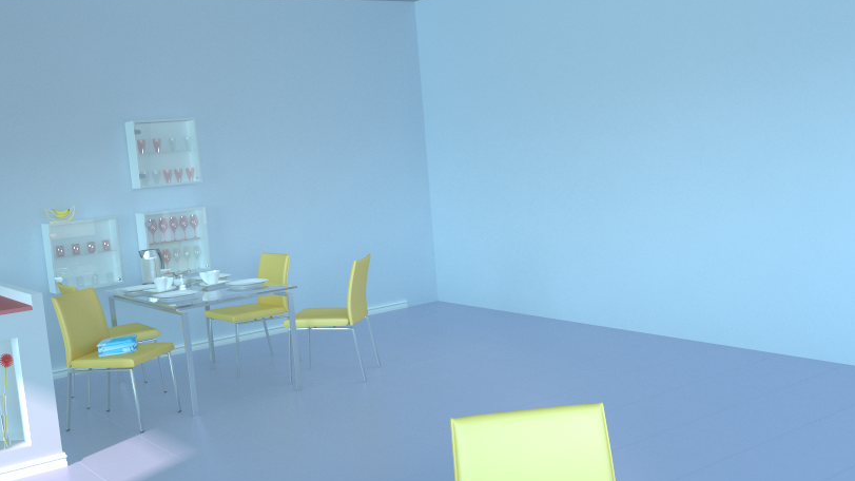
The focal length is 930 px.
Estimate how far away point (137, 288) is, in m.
5.621
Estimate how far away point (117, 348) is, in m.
4.902
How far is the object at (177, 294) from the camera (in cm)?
521.5
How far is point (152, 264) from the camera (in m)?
5.812
